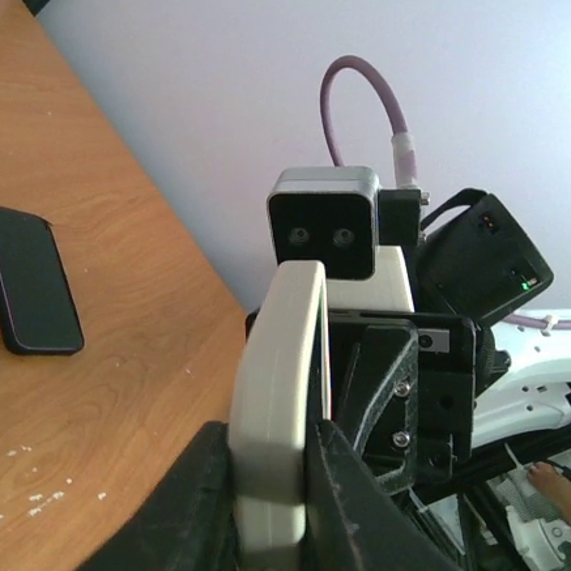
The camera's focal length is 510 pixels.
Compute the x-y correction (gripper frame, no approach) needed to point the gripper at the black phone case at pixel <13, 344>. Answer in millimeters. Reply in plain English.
In the gripper's own frame, pointing the fingers straight at the black phone case at pixel <13, 344> calls for a shift of 203 mm left and 157 mm down.
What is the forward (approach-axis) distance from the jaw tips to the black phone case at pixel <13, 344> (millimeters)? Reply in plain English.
The along-axis distance from the fingertips to the black phone case at pixel <13, 344> works out to 269 mm.
